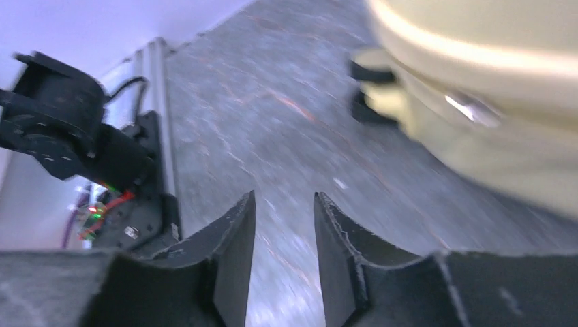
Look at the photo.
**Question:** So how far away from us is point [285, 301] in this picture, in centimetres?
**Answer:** About 22.1 cm.

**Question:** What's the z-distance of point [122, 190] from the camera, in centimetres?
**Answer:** About 32.3 cm.

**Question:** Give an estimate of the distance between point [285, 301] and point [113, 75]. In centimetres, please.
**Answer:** About 52.6 cm.

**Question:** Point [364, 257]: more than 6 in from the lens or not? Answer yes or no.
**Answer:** No.

